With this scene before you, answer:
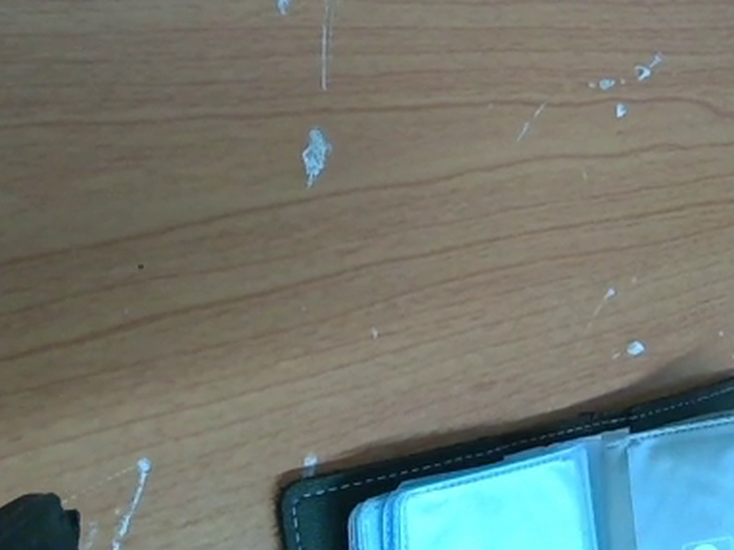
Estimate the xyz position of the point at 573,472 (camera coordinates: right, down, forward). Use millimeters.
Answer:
(52, 49, 185)

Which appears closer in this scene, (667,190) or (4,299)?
(4,299)

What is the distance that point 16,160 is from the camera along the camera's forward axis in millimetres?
149

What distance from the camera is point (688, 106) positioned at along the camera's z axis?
0.769 feet

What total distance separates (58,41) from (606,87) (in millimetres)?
149

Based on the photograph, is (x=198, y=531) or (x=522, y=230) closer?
(x=198, y=531)

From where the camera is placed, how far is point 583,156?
21.3cm

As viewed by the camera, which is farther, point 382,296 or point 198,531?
point 382,296

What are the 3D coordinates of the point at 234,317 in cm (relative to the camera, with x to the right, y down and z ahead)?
(-2.8, 0.9, 16.5)

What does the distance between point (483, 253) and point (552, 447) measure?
0.053m

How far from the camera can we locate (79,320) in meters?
0.151

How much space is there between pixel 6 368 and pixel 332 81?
0.310 feet

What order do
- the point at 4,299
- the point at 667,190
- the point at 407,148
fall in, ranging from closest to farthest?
the point at 4,299, the point at 407,148, the point at 667,190

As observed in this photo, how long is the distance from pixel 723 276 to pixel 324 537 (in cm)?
15.3

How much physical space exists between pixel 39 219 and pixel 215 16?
0.059 meters

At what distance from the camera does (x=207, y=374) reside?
0.161m

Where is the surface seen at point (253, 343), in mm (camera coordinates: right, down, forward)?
(-24, 15, 166)

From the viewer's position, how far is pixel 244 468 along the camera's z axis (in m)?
0.162

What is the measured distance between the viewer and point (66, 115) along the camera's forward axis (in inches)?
6.06

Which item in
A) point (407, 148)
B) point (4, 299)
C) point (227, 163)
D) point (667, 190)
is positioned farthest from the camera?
point (667, 190)

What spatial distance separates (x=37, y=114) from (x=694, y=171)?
188 mm

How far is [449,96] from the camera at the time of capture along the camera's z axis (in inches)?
7.67

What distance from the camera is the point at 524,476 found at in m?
0.177
